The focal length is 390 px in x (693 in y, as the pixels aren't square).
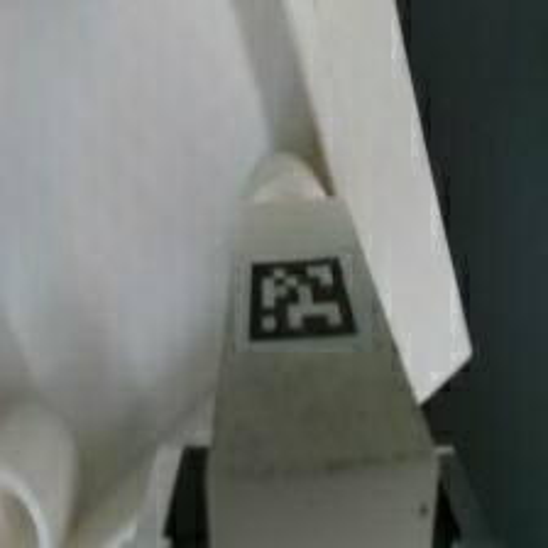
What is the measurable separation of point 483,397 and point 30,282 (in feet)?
0.600

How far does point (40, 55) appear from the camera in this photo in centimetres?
13.5

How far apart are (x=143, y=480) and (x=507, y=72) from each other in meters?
0.161

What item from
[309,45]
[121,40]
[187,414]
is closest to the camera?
[309,45]

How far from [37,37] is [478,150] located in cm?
16.0

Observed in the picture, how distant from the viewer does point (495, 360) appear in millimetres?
161

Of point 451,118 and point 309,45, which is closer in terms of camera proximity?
point 309,45

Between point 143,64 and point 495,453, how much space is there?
16.8 centimetres

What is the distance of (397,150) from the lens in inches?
4.67

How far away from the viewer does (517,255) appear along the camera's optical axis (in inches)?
6.04

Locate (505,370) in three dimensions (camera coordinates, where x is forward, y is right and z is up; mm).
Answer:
(162, 95, -24)

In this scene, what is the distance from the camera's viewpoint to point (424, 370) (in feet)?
0.430

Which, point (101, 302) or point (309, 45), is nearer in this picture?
point (309, 45)

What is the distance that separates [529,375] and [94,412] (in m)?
0.180

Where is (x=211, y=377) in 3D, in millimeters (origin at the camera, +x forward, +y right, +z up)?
(155, -27, -25)

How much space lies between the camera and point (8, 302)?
14.8cm

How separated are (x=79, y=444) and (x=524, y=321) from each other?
0.602ft

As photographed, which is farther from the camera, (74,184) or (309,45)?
(74,184)

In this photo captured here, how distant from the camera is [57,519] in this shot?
0.144 meters

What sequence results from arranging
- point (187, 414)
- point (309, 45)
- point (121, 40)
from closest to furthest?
point (309, 45) → point (121, 40) → point (187, 414)

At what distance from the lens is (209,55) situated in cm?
13.7

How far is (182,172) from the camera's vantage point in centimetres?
14.3

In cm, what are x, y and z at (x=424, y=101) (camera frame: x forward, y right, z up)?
(14.3, 5.4, 3.5)
